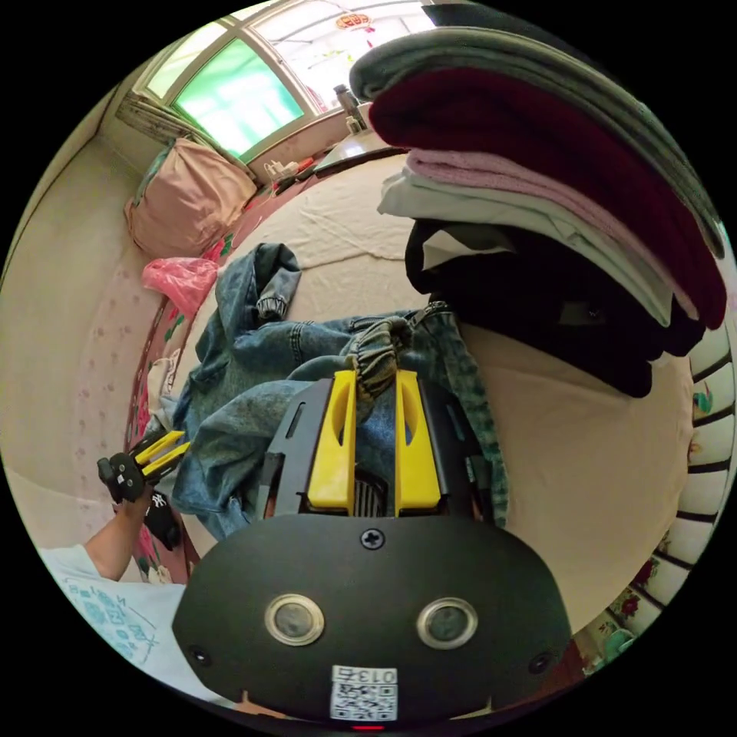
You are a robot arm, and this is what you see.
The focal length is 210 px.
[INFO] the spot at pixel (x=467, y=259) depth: 187 millimetres
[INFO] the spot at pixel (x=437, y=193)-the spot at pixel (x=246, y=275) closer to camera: The spot at pixel (x=437, y=193)
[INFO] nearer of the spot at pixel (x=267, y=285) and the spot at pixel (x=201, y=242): The spot at pixel (x=267, y=285)
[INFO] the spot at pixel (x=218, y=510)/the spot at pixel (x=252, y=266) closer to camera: The spot at pixel (x=218, y=510)
